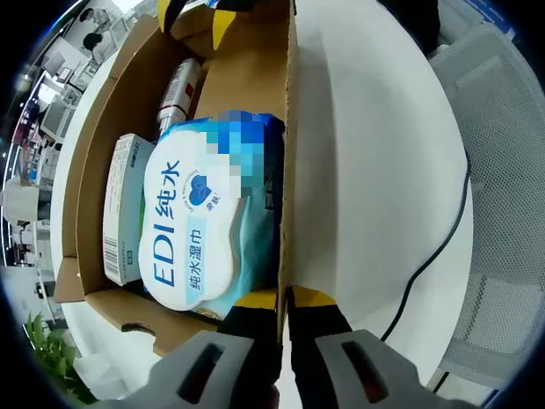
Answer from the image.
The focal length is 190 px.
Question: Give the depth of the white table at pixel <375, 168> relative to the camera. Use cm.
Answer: 13.3cm or so.

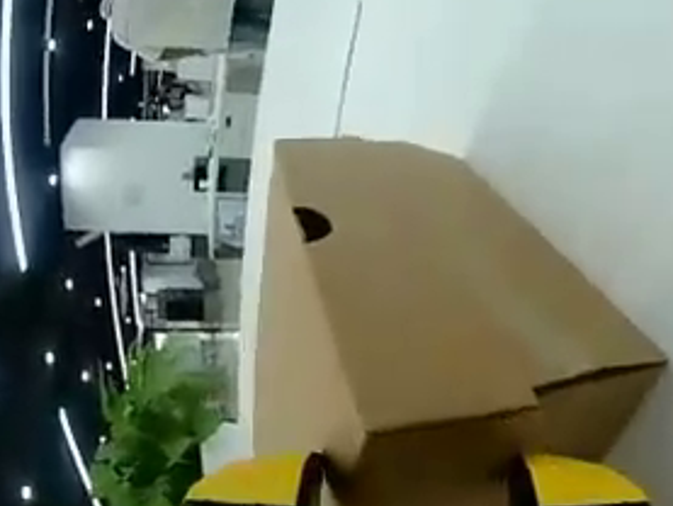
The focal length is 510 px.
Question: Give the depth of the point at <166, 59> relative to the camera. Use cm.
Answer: 247.3cm or so.

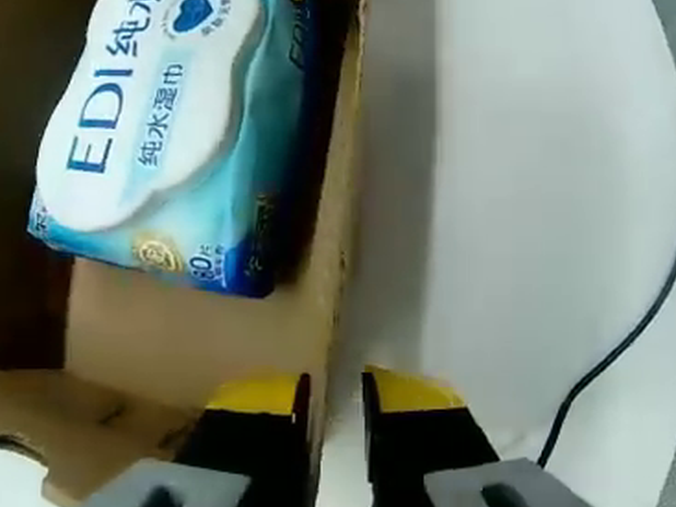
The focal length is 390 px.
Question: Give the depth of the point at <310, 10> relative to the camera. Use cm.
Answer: 12.6cm or so.

